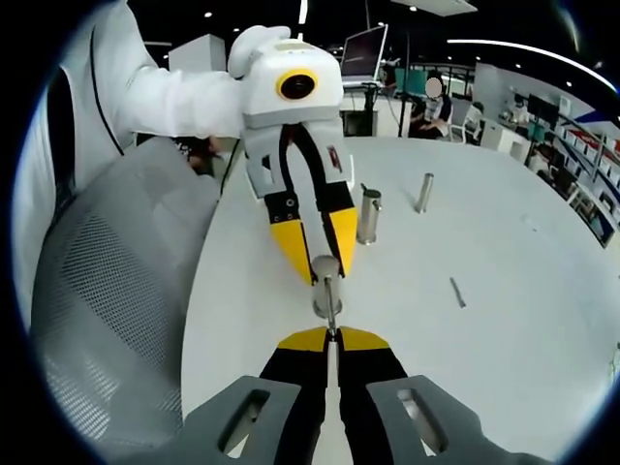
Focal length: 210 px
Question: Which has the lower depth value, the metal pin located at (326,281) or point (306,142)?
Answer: The metal pin located at (326,281)

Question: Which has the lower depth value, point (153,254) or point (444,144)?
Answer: Point (153,254)

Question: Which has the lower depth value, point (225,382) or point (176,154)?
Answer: Point (225,382)

